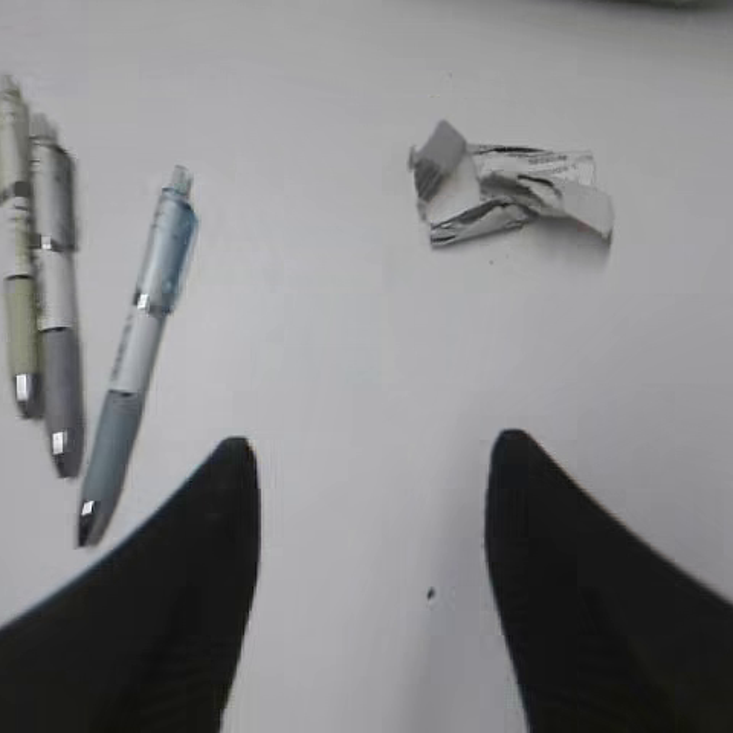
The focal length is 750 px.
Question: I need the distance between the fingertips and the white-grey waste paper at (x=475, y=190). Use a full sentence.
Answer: The gap from the gripper tips to the white-grey waste paper is around 193 millimetres.

